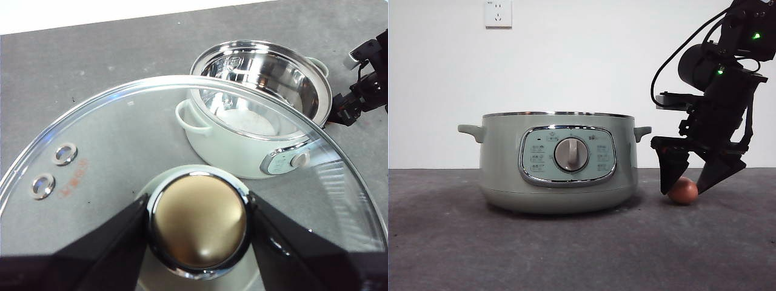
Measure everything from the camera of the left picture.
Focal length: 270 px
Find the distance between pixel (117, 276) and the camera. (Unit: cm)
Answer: I'd say 6.0cm.
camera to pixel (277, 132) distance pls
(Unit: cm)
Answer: Looks like 47.3cm.
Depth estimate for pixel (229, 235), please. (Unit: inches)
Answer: I'd estimate 3.7in.
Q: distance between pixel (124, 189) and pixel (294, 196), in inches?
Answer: Around 11.8in, point to point.
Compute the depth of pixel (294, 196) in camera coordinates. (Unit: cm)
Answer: Close to 49.0cm.
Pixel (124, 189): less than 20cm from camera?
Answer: No
